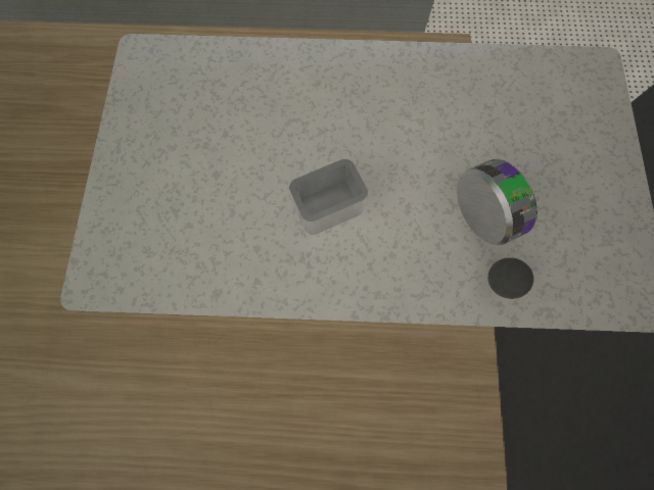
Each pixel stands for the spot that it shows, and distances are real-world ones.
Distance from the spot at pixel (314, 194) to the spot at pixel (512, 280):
22.6cm
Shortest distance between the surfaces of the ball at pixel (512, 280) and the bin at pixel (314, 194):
14.8cm
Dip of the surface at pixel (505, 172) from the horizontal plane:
23°
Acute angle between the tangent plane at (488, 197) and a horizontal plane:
90°
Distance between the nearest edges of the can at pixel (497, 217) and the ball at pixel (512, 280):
1.5cm
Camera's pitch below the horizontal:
75°
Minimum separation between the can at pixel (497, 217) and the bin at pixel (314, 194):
10.0cm
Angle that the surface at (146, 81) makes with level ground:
0°
